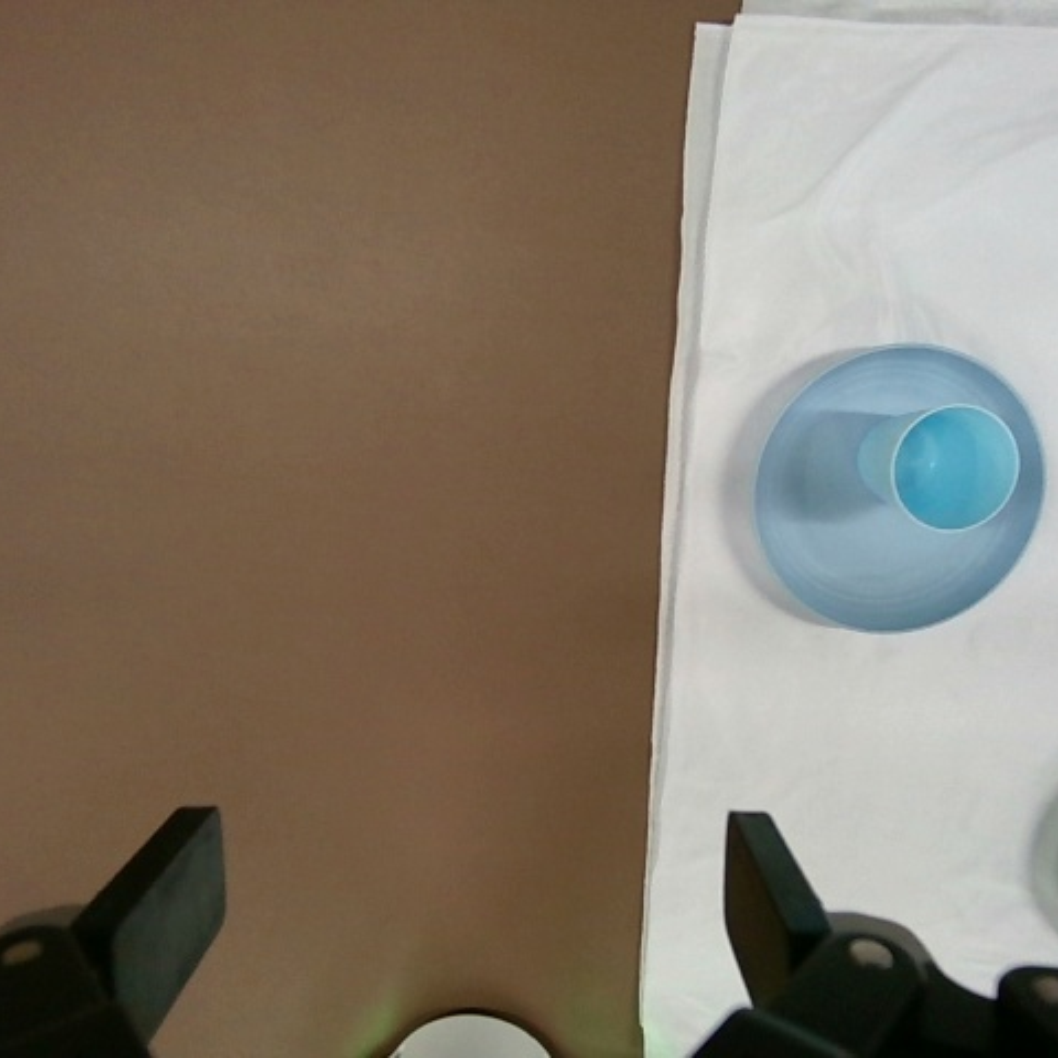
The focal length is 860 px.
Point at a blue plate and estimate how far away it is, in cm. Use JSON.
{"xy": [829, 554], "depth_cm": 59.2}
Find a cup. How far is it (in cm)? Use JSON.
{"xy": [951, 468], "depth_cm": 54.5}
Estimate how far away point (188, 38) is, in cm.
54.5
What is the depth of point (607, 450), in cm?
59.3
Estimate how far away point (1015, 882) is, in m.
0.65
